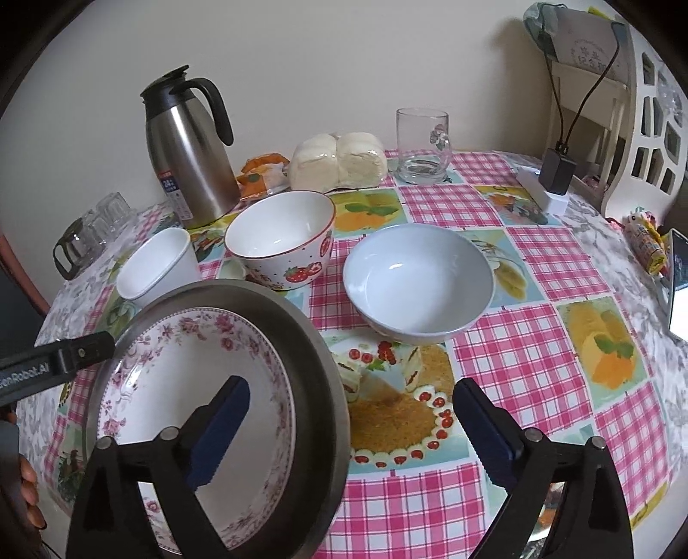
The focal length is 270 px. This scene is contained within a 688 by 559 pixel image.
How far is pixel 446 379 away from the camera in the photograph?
190 mm

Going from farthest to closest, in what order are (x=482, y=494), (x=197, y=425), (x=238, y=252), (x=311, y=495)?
(x=238, y=252), (x=482, y=494), (x=311, y=495), (x=197, y=425)

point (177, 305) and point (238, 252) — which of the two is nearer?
point (177, 305)

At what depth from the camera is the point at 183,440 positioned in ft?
0.199

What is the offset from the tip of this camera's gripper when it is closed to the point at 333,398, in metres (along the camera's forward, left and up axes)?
(0.001, 0.009, -0.013)

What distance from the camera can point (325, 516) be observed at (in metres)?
0.093

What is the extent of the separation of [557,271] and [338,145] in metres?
0.350

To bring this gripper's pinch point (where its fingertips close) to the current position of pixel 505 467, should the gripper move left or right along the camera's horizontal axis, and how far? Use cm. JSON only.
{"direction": "right", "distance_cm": 4.4}

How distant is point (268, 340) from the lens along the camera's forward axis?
0.157m

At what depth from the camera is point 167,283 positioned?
22.8 cm

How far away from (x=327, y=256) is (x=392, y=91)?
0.424m

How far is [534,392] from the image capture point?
0.167 m

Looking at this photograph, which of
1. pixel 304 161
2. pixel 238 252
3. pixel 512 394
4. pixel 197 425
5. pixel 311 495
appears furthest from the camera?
pixel 304 161

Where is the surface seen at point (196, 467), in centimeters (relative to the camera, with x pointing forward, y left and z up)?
(5.7, 4.5, -4.8)

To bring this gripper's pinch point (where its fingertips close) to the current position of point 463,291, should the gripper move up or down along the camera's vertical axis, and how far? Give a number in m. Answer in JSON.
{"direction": "up", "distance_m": 0.046}

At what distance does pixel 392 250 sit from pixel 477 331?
0.104m

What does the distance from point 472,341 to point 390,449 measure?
0.112m

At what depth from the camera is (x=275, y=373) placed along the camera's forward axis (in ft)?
0.492

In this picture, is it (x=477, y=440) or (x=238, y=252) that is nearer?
(x=477, y=440)

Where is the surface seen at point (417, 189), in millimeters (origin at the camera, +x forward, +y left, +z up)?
(364, -104, 172)

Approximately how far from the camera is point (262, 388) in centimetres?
15.9

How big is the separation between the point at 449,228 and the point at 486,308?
0.169 m

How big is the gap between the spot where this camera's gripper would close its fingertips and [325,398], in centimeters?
1.9

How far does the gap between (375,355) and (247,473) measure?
0.132 metres

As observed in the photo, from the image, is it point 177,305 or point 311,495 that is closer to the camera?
point 311,495

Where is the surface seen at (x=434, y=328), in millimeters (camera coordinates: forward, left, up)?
(203, -68, -20)

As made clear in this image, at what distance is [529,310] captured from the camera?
0.703ft
